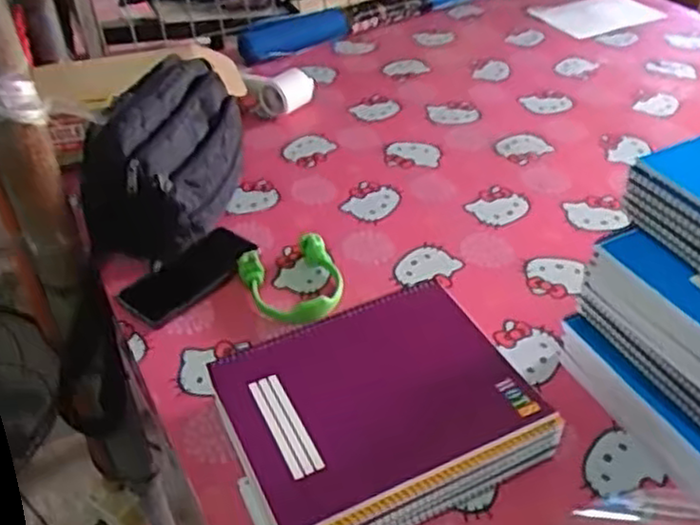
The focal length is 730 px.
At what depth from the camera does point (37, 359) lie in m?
0.974

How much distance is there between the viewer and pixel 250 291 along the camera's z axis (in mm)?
818

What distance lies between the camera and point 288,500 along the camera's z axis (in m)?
0.576

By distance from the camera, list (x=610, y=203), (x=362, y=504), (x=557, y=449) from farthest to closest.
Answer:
(x=610, y=203), (x=557, y=449), (x=362, y=504)

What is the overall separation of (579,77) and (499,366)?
744 mm

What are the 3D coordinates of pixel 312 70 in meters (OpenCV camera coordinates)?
(-0.065, -0.331, 1.261)

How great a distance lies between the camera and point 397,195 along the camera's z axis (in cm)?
97.7

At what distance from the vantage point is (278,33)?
1.306 meters

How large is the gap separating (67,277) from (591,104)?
81.5cm

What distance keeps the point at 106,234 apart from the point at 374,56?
2.307ft

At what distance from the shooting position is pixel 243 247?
86.3 centimetres

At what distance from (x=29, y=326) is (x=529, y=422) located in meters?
0.657

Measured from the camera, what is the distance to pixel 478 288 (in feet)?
2.687

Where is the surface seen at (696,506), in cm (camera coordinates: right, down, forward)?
(27.9, 19.6, 58.7)

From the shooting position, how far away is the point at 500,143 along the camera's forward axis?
1.051 meters

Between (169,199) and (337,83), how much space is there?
1.593ft

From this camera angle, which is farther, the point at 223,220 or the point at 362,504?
the point at 223,220

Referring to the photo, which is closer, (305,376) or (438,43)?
(305,376)

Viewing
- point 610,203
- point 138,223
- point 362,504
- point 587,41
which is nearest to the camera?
point 362,504

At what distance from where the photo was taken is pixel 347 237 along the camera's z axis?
0.921 meters

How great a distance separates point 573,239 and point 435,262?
0.584 ft

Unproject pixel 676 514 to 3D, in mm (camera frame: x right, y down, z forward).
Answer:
(265, 204, 591)

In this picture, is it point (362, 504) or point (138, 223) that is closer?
point (362, 504)
